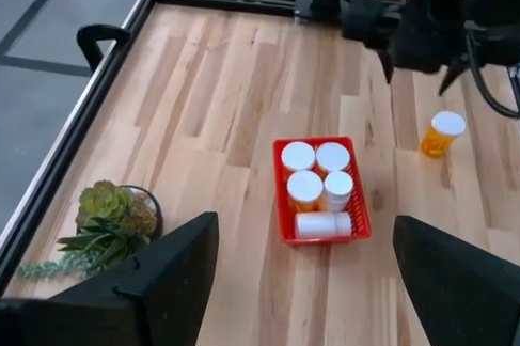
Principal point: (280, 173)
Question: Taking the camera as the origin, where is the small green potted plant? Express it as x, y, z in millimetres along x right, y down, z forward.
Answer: (-181, 52, 391)

